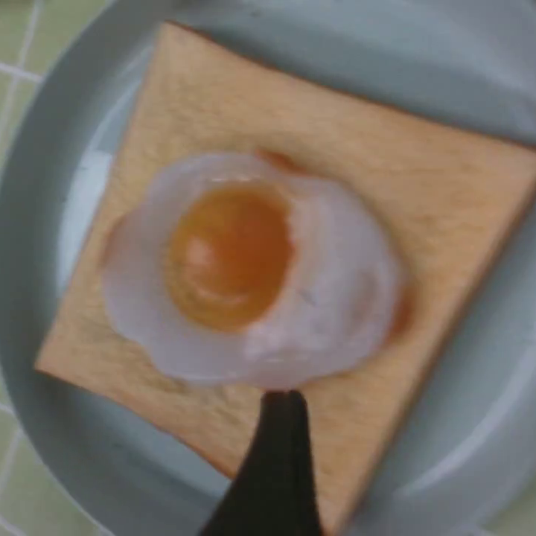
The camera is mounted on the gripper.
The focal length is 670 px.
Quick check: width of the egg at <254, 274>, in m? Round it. 0.09 m
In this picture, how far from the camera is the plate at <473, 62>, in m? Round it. 0.17 m
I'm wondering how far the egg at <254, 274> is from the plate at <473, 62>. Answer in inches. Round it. 3 in
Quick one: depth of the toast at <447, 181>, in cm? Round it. 17 cm
